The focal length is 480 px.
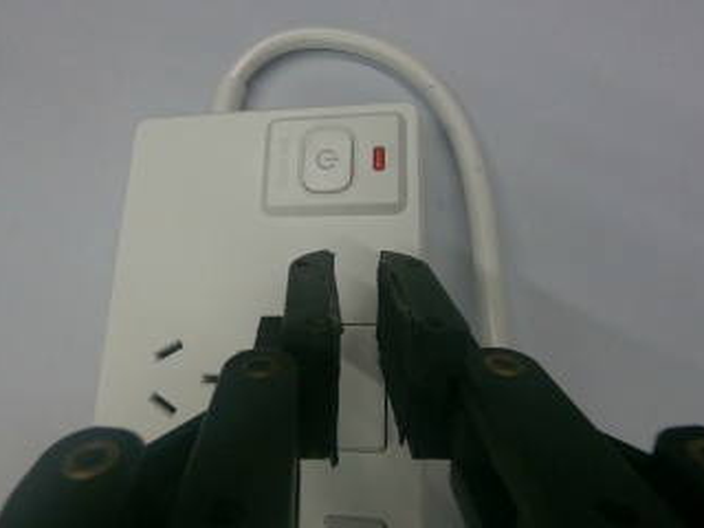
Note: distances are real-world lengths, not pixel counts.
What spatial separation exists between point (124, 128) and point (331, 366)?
0.466 ft

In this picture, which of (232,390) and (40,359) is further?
(40,359)

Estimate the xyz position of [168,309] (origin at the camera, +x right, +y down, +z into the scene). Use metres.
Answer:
(-0.049, 0.012, 0.123)

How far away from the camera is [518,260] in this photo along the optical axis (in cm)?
14.2

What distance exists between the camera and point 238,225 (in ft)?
0.42

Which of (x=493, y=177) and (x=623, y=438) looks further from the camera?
(x=493, y=177)

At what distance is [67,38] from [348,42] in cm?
11.8

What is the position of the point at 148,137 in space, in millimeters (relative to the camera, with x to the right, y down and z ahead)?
(-61, -38, 139)

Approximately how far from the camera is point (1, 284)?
0.16 meters

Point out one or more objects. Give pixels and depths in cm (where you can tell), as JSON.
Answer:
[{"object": "power strip", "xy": [188, 232], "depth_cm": 12.9}, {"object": "small red light", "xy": [381, 159], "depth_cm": 12.8}, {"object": "white power button", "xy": [324, 161], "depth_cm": 12.9}, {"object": "white round cord", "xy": [463, 141]}]

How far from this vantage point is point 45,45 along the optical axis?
18.6 centimetres

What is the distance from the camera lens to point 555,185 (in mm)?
147

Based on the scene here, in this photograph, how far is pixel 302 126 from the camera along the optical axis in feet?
0.44

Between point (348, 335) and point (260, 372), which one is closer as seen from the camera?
point (260, 372)

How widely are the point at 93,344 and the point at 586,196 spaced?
6.26 inches

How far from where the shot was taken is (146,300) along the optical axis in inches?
4.89

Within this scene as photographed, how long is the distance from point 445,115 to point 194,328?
0.10m

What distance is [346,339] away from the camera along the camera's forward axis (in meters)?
0.10
